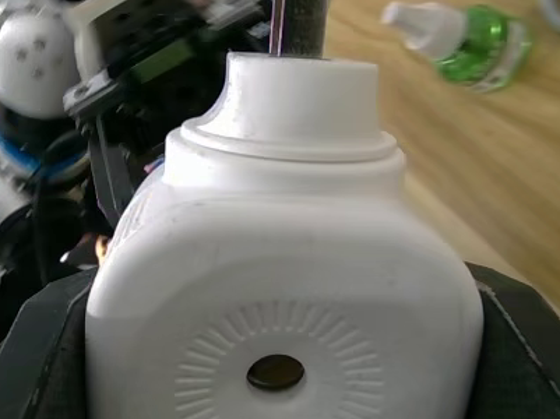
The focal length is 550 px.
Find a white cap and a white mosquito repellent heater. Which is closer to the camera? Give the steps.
White cap: pixel (426, 27), depth ~ 29.7 cm
White mosquito repellent heater: pixel (281, 359), depth ~ 8.1 cm
Comparison: 8.1 < 29.7
Answer: white mosquito repellent heater
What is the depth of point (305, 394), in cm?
8.0
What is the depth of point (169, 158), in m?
0.083
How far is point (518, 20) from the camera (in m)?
0.318
